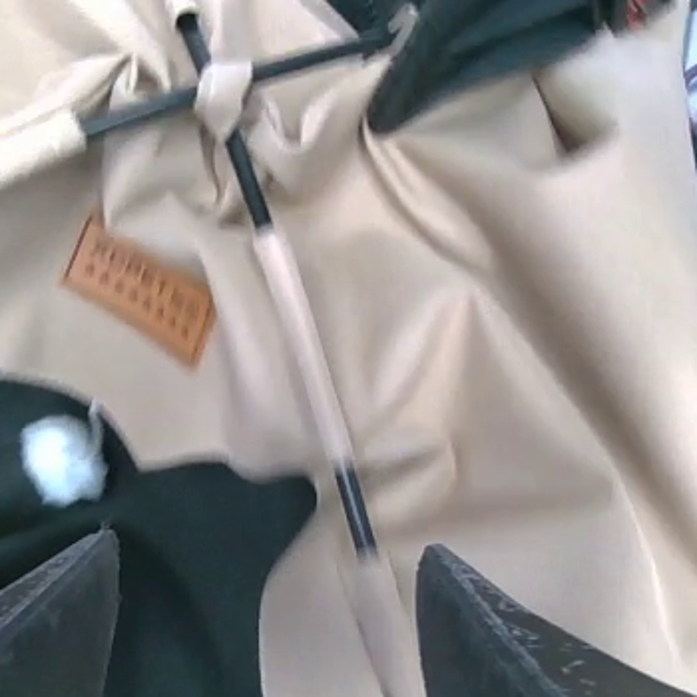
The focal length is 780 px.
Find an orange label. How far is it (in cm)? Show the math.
Pixel: (152, 295)
Edge pixels: (77, 248), (208, 332)
Apparent size = √((208 - 77)² + (332 - 248)²) = 156 px
Actual size ≈ 5.6 cm
Depth = focal length × actual size / apparent size = 780 × 5.6 / 156 = 28.0 cm
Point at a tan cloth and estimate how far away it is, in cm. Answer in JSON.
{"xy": [506, 269], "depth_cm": 25.2}
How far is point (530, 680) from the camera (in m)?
0.083
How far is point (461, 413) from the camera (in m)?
0.255
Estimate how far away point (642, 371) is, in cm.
22.4
